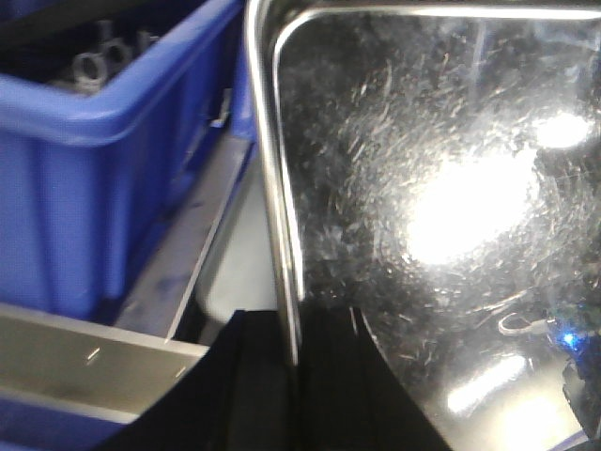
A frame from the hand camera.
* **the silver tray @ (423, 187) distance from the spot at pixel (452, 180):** 0.4 inches
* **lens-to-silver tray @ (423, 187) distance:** 5.9 inches
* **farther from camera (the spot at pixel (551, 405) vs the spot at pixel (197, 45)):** the spot at pixel (197, 45)
